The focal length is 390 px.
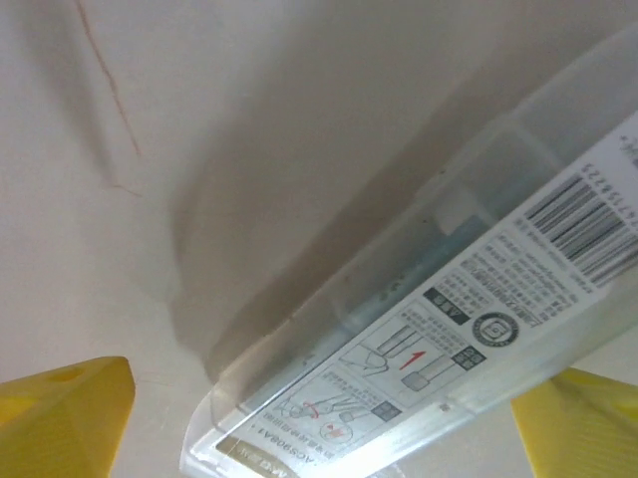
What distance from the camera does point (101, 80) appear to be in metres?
0.074

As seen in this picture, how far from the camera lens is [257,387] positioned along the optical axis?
87 mm

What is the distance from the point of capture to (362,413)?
0.279 feet

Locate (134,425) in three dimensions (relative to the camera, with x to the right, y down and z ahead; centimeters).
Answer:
(-5.9, 6.0, 12.4)

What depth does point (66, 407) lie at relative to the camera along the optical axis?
7.2cm

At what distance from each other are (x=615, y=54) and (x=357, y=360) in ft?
0.229

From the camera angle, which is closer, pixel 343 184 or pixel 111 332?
pixel 343 184

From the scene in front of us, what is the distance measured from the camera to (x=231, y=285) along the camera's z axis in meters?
0.094

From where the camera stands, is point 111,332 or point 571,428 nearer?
point 571,428

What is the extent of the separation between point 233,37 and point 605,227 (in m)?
0.070

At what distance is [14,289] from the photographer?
10.1 centimetres

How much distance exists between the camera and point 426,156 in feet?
0.247

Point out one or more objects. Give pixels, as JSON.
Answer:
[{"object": "clear plastic case", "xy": [429, 329]}]

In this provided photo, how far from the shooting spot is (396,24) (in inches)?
2.58

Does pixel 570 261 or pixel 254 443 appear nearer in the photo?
pixel 570 261

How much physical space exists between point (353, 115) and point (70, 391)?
7.5 cm

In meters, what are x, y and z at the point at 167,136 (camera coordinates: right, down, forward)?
(-0.030, -0.020, 0.078)
